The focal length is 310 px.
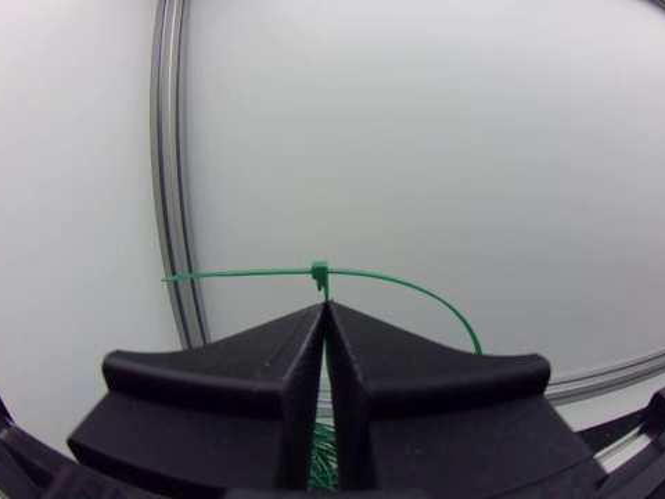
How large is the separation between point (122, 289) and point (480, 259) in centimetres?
49.7

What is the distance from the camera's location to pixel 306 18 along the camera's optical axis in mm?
349

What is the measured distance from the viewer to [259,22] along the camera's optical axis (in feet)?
1.179

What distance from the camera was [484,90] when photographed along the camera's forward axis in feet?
1.119

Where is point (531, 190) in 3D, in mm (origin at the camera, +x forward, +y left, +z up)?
(369, -277, 77)

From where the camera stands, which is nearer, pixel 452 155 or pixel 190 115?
pixel 452 155

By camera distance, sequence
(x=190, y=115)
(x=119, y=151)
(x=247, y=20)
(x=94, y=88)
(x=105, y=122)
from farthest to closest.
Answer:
(x=190, y=115), (x=247, y=20), (x=119, y=151), (x=105, y=122), (x=94, y=88)

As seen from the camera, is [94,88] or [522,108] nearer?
[94,88]

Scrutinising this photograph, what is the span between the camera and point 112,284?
33.9 cm

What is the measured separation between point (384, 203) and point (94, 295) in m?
0.397

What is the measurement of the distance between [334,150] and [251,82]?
15.8 cm

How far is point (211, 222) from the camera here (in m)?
0.461

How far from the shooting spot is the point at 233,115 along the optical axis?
408 millimetres

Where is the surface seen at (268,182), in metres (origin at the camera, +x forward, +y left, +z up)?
(0.429, 0.091, 0.094)

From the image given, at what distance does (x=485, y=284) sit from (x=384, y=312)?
0.513 feet

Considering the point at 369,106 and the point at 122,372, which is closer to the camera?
the point at 122,372

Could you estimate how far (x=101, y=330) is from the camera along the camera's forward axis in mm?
315

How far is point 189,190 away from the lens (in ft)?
1.478

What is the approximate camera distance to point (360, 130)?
1.271ft

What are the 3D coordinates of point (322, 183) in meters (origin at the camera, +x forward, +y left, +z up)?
(0.417, 0.014, 0.089)

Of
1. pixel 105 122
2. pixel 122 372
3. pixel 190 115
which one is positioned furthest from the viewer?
pixel 190 115

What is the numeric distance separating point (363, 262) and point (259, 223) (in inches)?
6.30

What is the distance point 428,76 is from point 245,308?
1.443ft
